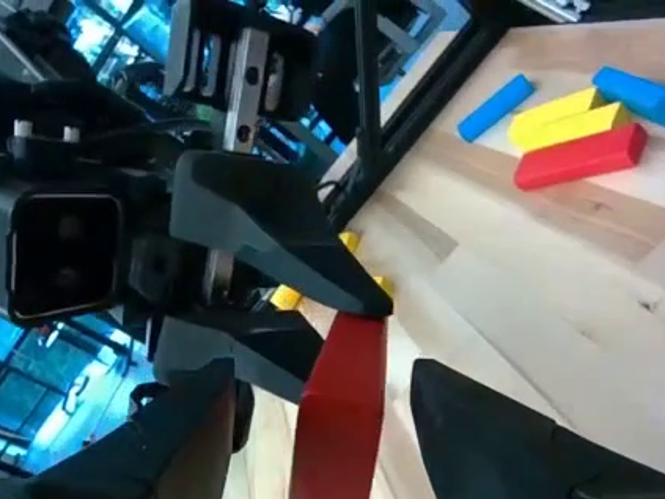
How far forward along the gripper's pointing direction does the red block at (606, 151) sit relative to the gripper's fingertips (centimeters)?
26.5 cm
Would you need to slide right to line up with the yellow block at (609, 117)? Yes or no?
yes
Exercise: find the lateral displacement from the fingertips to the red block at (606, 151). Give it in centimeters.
21.7 cm right
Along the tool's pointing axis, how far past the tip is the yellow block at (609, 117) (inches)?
11.4 in
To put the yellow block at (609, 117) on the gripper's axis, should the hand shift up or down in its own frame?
up
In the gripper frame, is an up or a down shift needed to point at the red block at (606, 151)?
up
